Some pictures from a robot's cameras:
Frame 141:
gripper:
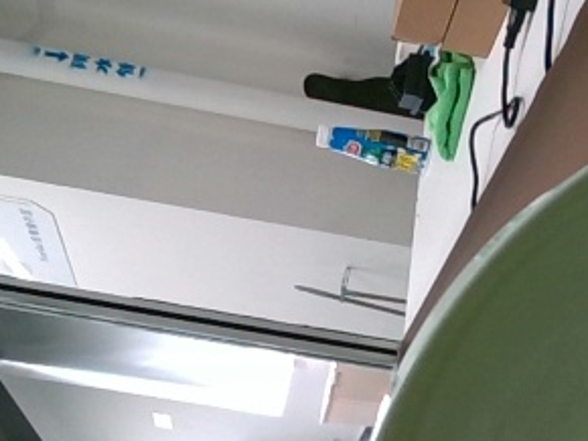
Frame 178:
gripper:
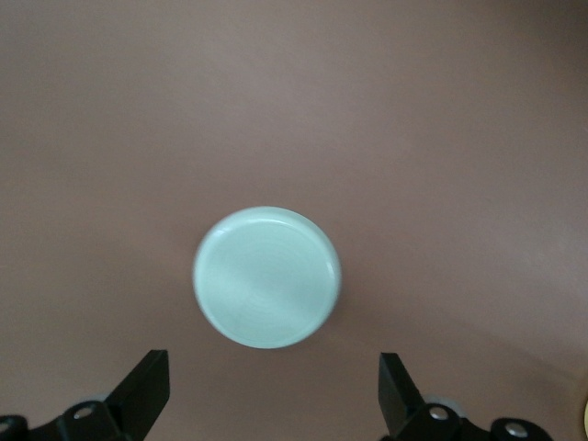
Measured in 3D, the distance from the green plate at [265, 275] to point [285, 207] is 0.09 metres.
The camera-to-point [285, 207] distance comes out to 0.43 metres.
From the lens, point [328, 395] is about 0.47 metres away.
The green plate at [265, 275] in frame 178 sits 0.43 metres from the camera.
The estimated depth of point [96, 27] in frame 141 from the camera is 2.92 metres.
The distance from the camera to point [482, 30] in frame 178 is 0.40 metres.
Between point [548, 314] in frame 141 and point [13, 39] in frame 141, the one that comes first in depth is point [548, 314] in frame 141.
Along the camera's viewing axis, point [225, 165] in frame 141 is 2.76 metres out.
